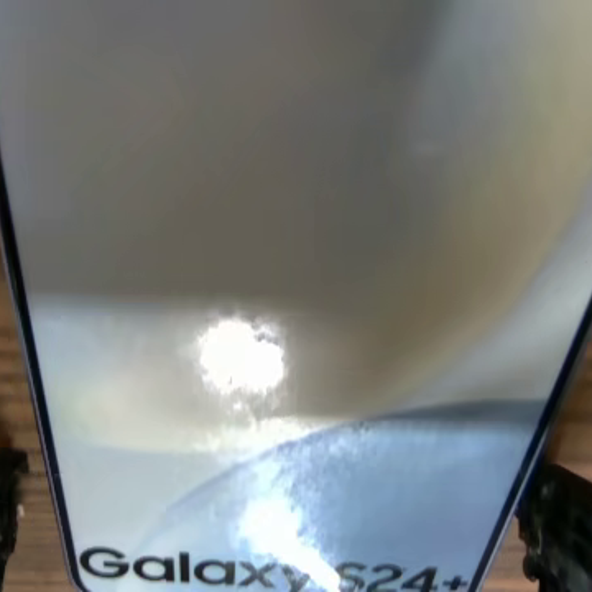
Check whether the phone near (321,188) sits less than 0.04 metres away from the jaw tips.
No.

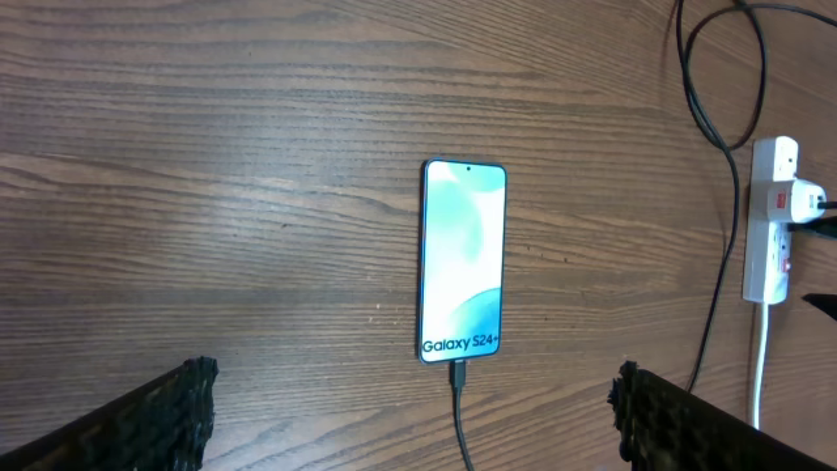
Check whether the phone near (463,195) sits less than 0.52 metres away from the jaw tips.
Yes.

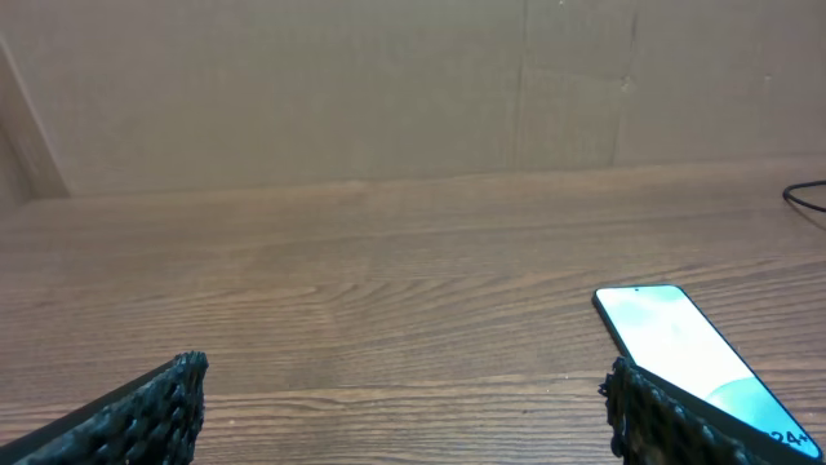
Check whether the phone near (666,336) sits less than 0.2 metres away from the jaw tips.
No.

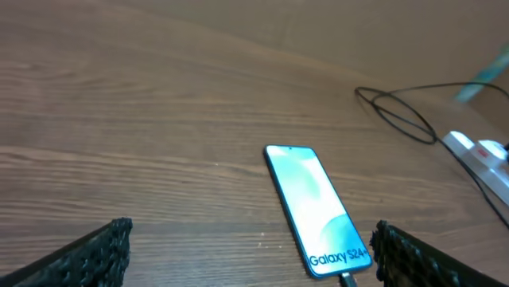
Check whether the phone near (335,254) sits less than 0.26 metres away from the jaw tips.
Yes.

